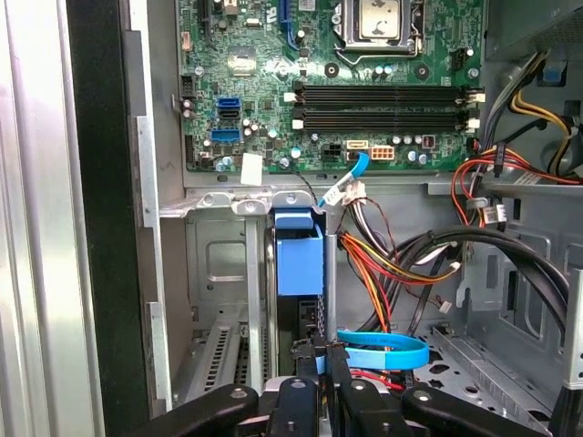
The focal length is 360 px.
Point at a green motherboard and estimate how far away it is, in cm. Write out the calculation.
Pixel: (302, 84)
Opposite edges: (180, 86), (478, 86)
Size in the image = 478 − 180 = 298 px
Actual size ≈ 24.6 cm
Distance from the camera = focal length × actual size / size in the image = 360 × 24.6 / 298 = 29.7 cm
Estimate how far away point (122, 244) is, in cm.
14.3
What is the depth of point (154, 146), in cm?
14.6
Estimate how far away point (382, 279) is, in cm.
28.2
